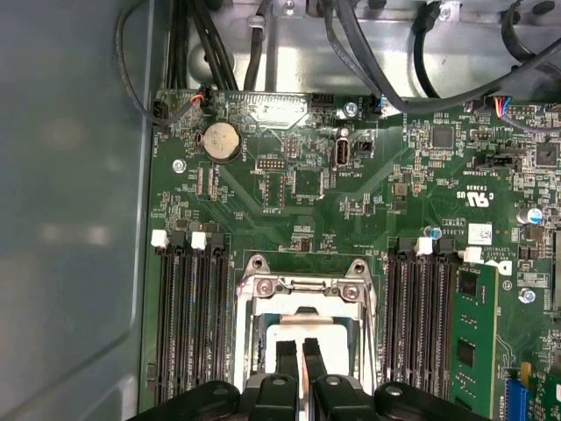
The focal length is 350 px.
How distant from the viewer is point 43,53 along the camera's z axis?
111 millimetres

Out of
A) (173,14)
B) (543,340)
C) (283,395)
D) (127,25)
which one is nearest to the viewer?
(283,395)

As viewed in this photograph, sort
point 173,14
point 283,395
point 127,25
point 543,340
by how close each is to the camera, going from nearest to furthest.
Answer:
point 283,395
point 127,25
point 543,340
point 173,14

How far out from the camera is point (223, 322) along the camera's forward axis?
189 mm

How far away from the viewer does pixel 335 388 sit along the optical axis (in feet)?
0.343

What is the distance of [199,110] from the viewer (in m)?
0.196

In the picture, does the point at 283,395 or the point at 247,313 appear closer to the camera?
the point at 283,395

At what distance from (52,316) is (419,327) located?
6.69 inches

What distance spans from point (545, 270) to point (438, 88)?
119 mm

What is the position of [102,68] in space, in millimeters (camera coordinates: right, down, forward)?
(-75, -62, 147)

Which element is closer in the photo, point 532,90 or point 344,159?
point 344,159

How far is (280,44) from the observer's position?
0.211 meters

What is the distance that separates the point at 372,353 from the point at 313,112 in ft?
0.446

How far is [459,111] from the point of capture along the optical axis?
0.193 metres

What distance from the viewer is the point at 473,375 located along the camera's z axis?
166 mm

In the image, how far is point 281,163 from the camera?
19.4 centimetres

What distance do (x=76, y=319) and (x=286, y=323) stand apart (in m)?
0.097

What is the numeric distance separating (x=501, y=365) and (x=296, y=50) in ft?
0.704

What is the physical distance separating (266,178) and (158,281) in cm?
8.3

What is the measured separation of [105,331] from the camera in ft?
0.516

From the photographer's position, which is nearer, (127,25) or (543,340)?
(127,25)

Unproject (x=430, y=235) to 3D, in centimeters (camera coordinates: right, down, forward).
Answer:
(8.1, 1.1, 18.5)

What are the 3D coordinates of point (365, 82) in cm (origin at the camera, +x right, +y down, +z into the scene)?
(3.8, -5.8, 15.1)
